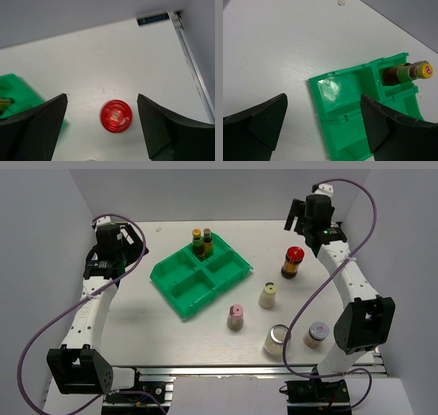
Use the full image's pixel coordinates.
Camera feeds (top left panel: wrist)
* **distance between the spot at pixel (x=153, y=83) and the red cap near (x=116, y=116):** 20 cm
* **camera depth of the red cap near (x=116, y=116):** 26 cm
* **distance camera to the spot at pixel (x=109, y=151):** 37 cm
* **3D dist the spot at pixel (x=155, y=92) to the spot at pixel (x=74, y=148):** 29 cm
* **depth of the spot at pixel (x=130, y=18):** 46 cm
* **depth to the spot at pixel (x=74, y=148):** 38 cm
